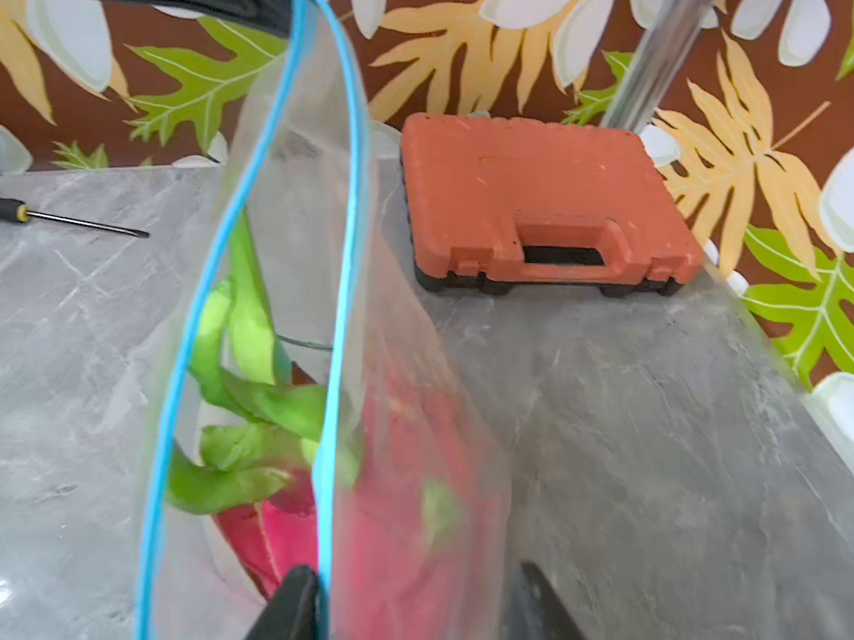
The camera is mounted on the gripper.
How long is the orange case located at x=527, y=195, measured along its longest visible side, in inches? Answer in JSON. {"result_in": 10.5}
